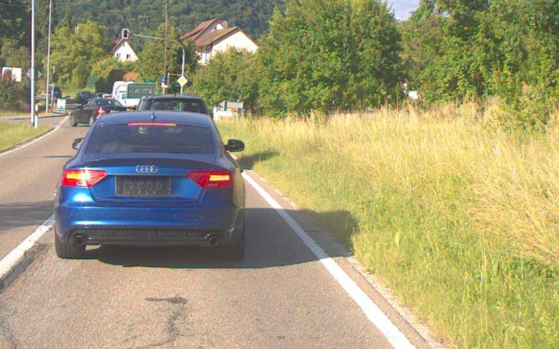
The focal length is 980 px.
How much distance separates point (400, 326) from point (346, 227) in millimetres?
4235

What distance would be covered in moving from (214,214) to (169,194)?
42 centimetres

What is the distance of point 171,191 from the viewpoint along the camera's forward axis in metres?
8.64

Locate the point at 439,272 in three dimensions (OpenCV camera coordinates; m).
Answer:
(1.30, 0.76, 8.19)

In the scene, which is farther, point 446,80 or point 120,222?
point 446,80

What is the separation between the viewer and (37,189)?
632 inches

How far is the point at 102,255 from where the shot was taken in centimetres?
889

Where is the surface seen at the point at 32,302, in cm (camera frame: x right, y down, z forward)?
(-189, 94, 749)

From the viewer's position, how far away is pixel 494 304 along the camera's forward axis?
7.07 metres

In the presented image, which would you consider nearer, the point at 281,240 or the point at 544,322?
the point at 544,322

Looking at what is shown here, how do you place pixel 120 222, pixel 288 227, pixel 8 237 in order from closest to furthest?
1. pixel 120 222
2. pixel 8 237
3. pixel 288 227

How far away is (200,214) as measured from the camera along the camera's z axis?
335 inches

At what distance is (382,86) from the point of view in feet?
184

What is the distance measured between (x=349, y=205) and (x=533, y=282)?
5.79 meters

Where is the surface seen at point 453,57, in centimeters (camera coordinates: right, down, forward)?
(652, -419, 3697)

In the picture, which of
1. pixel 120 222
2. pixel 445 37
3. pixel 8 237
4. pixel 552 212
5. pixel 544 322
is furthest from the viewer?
pixel 445 37

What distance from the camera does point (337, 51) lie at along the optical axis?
41.5 m

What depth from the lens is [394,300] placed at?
788 centimetres

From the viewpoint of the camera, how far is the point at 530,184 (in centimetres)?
1155

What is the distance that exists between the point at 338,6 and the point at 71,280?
113 ft

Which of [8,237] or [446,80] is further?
[446,80]

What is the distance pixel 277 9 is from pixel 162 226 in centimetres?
3479

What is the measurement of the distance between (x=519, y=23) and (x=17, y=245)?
44.1 ft
